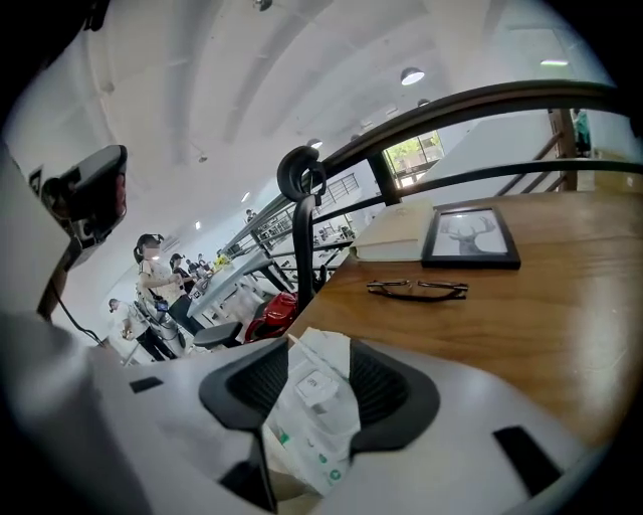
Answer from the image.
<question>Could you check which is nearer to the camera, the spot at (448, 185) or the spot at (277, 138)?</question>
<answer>The spot at (448, 185)</answer>
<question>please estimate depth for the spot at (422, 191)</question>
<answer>433 millimetres</answer>
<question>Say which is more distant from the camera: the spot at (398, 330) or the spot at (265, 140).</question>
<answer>The spot at (265, 140)</answer>
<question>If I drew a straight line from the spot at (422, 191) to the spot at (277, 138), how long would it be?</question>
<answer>5570 millimetres</answer>
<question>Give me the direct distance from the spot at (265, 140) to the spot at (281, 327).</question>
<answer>5495 millimetres</answer>
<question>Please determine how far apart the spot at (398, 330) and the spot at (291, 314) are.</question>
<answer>644 millimetres</answer>
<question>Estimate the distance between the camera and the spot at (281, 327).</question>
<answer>739 millimetres</answer>
